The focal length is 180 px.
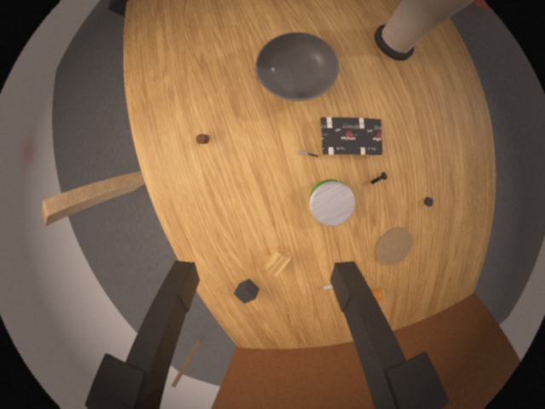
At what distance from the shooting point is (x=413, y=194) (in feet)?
1.00

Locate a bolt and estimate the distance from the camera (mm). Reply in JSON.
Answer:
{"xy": [307, 153], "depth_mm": 321}

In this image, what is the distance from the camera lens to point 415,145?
10.90 inches

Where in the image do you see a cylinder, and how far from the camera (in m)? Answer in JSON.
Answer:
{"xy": [203, 139], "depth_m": 0.332}

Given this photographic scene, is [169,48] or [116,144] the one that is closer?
[169,48]

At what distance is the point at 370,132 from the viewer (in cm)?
27.5

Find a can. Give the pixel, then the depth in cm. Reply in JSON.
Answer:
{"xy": [331, 203], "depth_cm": 31.1}

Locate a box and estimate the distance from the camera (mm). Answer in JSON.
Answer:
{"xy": [351, 135], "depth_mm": 284}

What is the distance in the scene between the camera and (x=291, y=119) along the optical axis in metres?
0.31

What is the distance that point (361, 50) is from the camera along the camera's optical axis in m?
0.24

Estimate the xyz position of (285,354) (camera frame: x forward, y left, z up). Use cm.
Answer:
(50.3, -4.8, -53.9)

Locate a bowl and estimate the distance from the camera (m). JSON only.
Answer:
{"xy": [297, 66], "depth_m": 0.275}

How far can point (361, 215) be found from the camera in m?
0.34

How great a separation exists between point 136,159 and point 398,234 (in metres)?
1.79

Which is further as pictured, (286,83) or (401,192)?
(401,192)

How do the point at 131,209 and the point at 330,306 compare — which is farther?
the point at 131,209

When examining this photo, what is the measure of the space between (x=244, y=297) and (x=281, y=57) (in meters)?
0.54

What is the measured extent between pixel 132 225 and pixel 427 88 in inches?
87.62

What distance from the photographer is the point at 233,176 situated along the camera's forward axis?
367 millimetres

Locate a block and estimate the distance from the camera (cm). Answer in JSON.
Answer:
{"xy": [277, 261], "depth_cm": 37.9}

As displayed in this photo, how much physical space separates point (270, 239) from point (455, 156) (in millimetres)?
479

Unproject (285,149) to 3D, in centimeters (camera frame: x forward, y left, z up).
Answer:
(33.2, -2.5, 10.3)

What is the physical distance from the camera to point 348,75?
26.5cm
